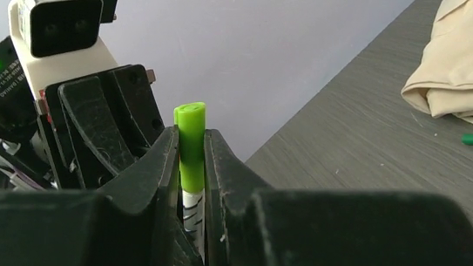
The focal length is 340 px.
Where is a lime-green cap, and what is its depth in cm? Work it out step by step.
Pixel: (188, 116)
Edges: (189, 104), (189, 192)
Size in pixels = 192 - 104 = 88 px
Real size ≈ 4.0 cm
Depth = focal length · real size / size in pixels = 340 · 4.0 / 88 = 15.5 cm
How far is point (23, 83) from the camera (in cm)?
25.6
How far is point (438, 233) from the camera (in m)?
0.032
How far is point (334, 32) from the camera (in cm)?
74.9
